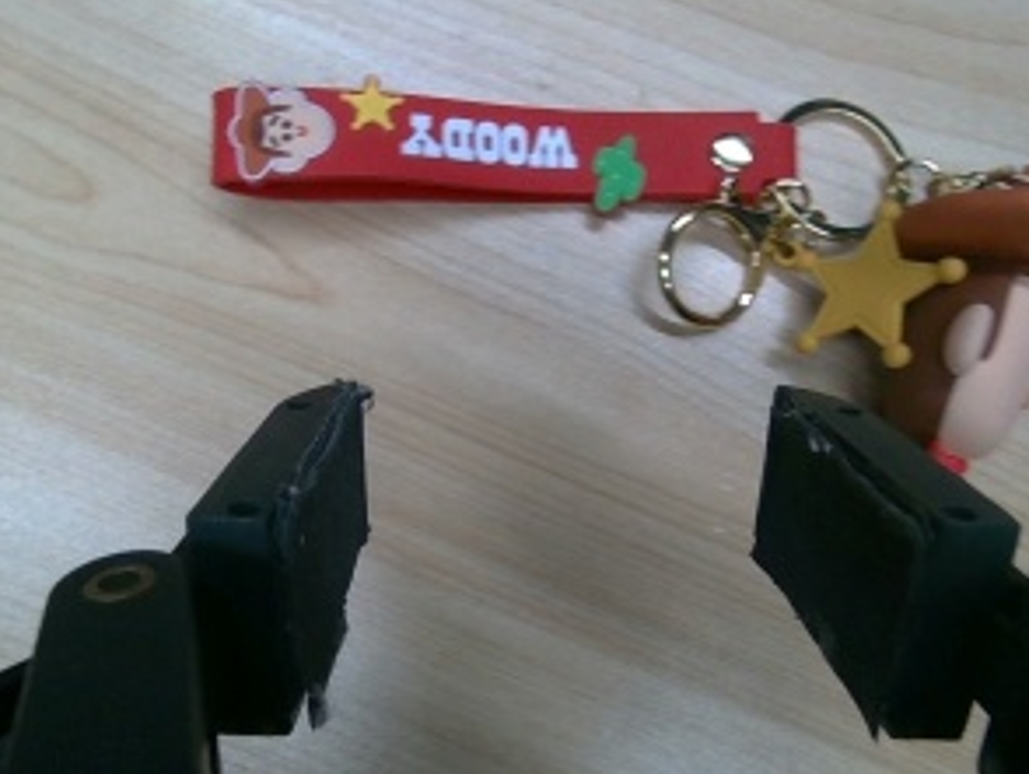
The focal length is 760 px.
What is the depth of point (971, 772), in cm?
14.5
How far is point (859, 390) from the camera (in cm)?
14.9
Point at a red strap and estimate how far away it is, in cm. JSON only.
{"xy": [365, 141], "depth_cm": 13.4}
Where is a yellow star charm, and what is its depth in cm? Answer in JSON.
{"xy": [873, 281], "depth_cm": 13.4}
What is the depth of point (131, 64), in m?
0.147
